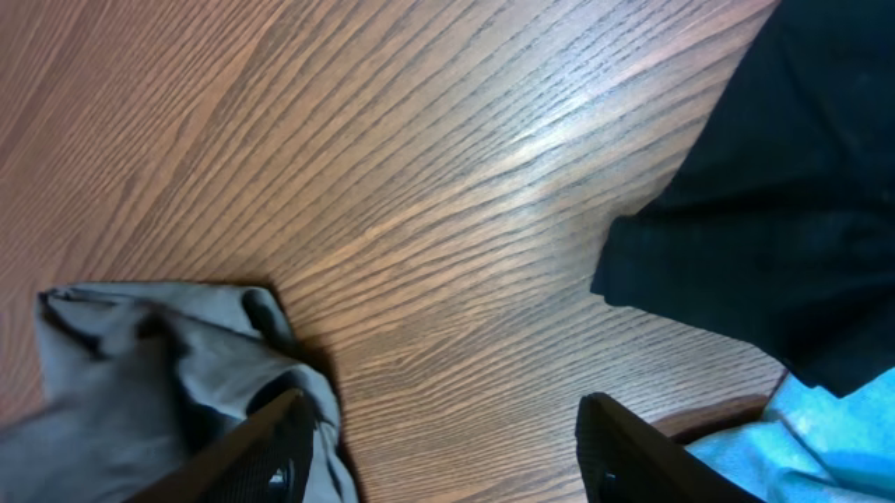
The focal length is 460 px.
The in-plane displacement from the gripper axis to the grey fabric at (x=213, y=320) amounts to 0.161 m to the left and 0.104 m down.
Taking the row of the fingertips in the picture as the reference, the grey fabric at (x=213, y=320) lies above it.
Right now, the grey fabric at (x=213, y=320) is 0.271 m from the gripper tips.
